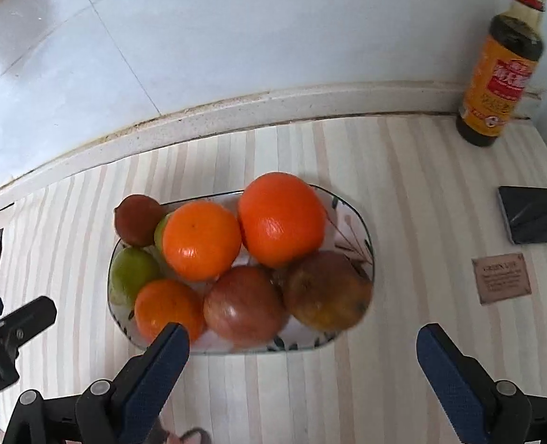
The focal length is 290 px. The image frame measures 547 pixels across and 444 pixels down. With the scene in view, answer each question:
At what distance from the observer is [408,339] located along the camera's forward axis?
236 millimetres

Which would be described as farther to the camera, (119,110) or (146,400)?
(119,110)

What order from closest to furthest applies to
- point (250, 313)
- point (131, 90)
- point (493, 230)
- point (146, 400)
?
point (146, 400), point (250, 313), point (493, 230), point (131, 90)

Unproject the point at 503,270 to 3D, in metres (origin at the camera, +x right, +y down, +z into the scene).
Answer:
(0.243, 0.047, 0.240)

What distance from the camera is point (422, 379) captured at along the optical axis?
21.6 cm

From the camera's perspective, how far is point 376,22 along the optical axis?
24.0 centimetres

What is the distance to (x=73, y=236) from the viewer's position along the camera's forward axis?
0.365 m

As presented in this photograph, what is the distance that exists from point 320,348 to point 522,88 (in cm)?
34.8

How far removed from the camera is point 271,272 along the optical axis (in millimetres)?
241

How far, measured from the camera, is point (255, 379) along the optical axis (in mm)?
247

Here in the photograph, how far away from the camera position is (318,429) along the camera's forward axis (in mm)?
216

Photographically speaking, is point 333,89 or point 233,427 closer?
point 233,427

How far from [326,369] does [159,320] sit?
6.07 inches

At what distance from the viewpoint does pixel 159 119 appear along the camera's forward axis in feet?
1.177

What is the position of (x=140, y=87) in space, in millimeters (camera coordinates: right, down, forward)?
(-166, -166, 309)

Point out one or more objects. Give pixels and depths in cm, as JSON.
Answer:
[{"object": "dark brown-red fruit", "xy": [138, 217], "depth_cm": 26.9}, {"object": "sauce bottle", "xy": [501, 64], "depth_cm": 19.7}, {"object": "small brown card", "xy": [501, 278], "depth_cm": 23.7}, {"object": "patterned plate", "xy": [353, 225], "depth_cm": 26.6}]

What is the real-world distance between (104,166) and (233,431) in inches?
16.14

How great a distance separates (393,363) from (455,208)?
17.9 centimetres
